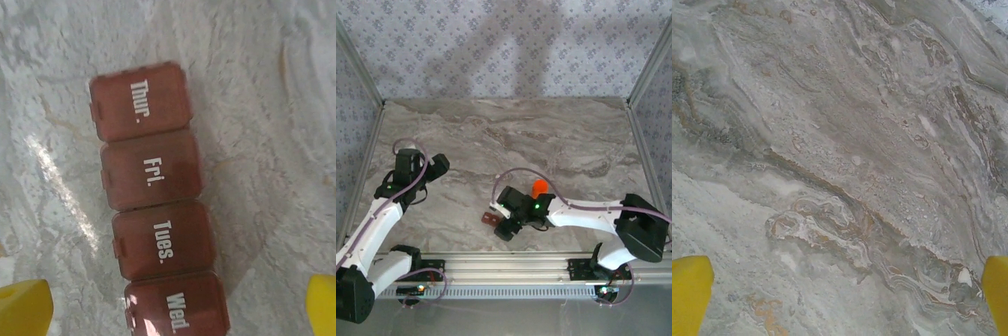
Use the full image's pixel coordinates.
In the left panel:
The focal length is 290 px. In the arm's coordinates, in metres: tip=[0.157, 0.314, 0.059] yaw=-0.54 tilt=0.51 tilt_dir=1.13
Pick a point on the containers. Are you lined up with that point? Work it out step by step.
Containers: pixel (156, 207)
Spot straight below the gripper: (182, 272)
Gap right in the picture ≈ -0.010 m
Gap up in the picture ≈ 0.027 m
Picture right, in the arm's axes = (cos(yaw), sin(yaw)) = (cos(-0.54), sin(-0.54)) = (0.858, -0.514)
Picture up, in the arm's axes = (-sin(yaw), cos(yaw)) = (0.514, 0.858)
Move = gap right * picture right + gap up * picture up = -0.010 * (0.858, -0.514) + 0.027 * (0.514, 0.858) = (0.005, 0.028) m
New position = tip + move = (0.157, 0.314) + (0.005, 0.028) = (0.162, 0.342) m
Length of the move = sqrt(0.005^2 + 0.028^2) = 0.028 m
Lined up (within 0.02 m)? 0.028 >= 0.02, so no
